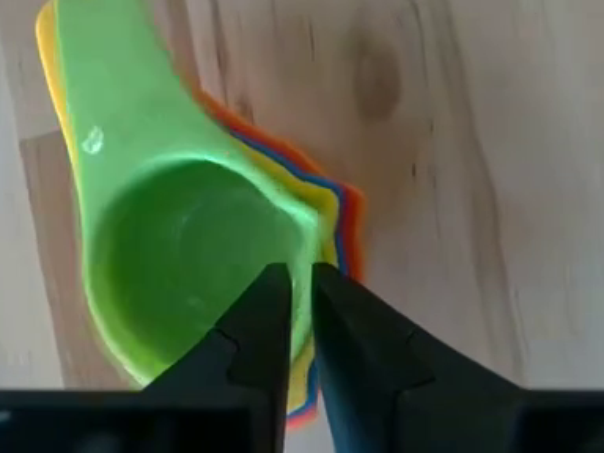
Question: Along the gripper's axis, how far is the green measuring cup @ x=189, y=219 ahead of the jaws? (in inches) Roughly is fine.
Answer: 2 inches

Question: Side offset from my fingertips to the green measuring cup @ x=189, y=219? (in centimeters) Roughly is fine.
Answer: left: 3 centimeters

